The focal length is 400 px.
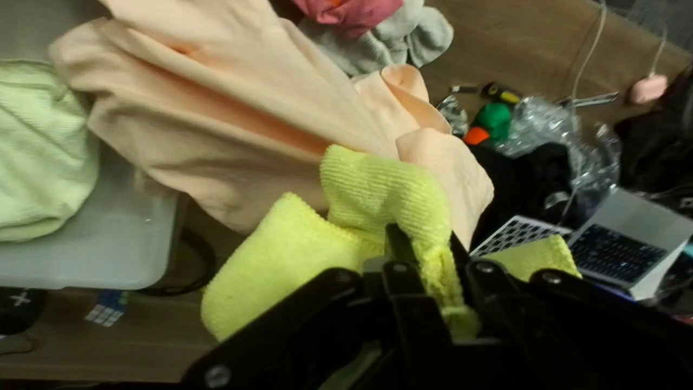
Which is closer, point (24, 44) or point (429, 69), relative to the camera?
point (24, 44)

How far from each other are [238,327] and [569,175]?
80.7cm

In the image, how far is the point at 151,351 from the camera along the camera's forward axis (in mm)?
987

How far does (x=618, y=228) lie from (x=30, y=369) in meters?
1.393

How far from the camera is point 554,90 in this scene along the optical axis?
820mm

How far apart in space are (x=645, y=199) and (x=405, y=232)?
3.209ft

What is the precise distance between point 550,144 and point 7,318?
1.073 metres

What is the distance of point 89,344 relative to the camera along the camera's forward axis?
933mm

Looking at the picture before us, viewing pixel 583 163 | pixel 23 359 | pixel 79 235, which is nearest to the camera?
pixel 79 235

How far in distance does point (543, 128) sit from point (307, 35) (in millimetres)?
488

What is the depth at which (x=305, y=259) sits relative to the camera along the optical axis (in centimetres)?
15.6

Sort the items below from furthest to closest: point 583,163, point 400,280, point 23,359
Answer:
point 23,359 → point 583,163 → point 400,280

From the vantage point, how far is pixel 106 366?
0.987m

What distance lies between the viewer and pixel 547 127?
0.785 meters

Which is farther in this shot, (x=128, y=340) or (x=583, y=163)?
(x=128, y=340)

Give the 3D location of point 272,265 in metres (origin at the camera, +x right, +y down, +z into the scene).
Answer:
(-0.029, 0.026, 0.153)

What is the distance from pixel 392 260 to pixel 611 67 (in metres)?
0.911

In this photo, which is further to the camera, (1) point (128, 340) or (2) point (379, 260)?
(1) point (128, 340)

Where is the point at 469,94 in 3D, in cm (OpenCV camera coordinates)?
(24.0, -20.4, 78.9)

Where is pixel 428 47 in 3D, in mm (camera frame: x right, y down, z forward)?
(140, -263, 696)

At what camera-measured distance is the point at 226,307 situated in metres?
0.146

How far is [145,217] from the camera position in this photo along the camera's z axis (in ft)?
1.606

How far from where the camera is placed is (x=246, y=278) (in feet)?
0.492
